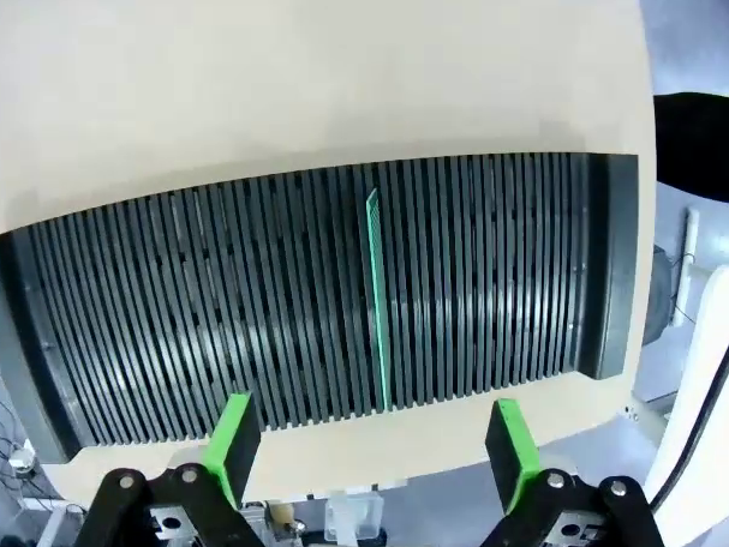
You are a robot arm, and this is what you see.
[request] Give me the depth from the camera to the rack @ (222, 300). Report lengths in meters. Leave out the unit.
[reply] 0.265
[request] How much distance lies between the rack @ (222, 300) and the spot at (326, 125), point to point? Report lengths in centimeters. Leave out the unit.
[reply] 13.2
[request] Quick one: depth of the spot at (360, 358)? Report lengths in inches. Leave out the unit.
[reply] 11.5
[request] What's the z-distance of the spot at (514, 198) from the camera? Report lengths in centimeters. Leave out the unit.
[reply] 28.1
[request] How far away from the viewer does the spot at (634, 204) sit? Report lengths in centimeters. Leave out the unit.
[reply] 27.0
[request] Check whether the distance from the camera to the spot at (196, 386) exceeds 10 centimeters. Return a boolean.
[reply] True
